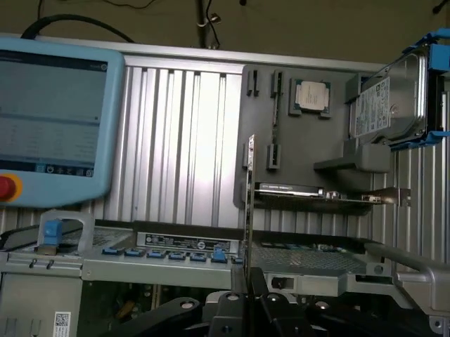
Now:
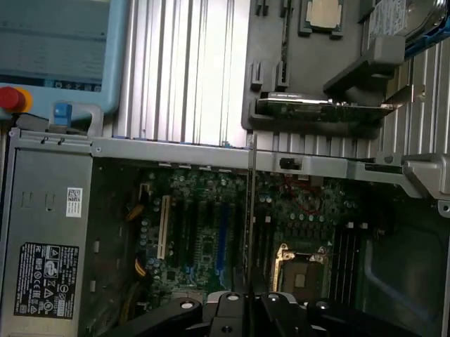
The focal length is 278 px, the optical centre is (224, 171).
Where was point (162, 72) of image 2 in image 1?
[154, 151]
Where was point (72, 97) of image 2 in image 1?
[63, 182]
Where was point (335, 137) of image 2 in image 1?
[326, 214]
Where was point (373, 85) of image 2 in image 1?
hidden
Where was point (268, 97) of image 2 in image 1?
[260, 189]
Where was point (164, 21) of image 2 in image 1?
[157, 100]
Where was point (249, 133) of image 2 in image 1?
[241, 210]
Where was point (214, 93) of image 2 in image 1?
[206, 171]
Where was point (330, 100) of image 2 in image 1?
[320, 192]
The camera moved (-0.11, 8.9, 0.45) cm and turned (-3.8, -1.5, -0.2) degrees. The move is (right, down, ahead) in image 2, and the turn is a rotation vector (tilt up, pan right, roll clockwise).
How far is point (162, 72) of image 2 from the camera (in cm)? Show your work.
Same point in image 1: (154, 151)
Lens distortion: small
With the camera's turn undone = (154, 151) rotated by (3.8, 1.5, 0.2) degrees = (161, 132)
Disparity in y = 132 - 72 = 60 px
Pixels from centre = 132 - 171 = -39 px
Depth = (focal length × move down - pixels from centre × move ahead) / disparity = (278 × 8.9 - (-39) × 0.45) / 60 = (2474.2 - (-17.55)) / 60 = 2491.75 / 60 = 41.5 cm
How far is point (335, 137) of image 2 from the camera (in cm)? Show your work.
Same point in image 1: (326, 214)
Lens distortion: small
With the camera's turn undone = (326, 214) rotated by (3.8, 1.5, 0.2) degrees = (333, 196)
Disparity in y = 196 - 137 = 59 px
Pixels from centre = 196 - 171 = 25 px
Depth = (focal length × move down - pixels from centre × move ahead) / disparity = (278 × 8.9 - 25 × 0.45) / 59 = (2474.2 - 11.25) / 59 = 2462.95 / 59 = 41.7 cm
